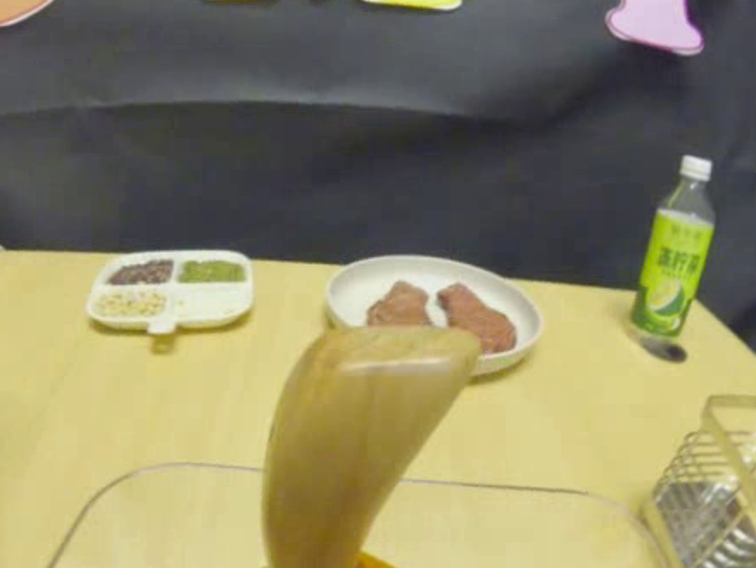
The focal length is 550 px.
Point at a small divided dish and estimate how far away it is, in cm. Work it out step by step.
Pixel: (185, 285)
Endpoints: (88, 295), (253, 288)
Span in pixels = √((253 - 88)² + (295 - 288)²) = 165 px
Real span ≈ 16.5 cm
Distance = focal length · real span / span in pixels = 550 · 16.5 / 165 = 55.0 cm
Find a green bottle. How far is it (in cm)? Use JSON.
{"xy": [677, 254], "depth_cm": 44.2}
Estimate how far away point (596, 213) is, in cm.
71.6
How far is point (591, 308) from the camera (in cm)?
56.4
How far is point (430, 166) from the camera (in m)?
0.694
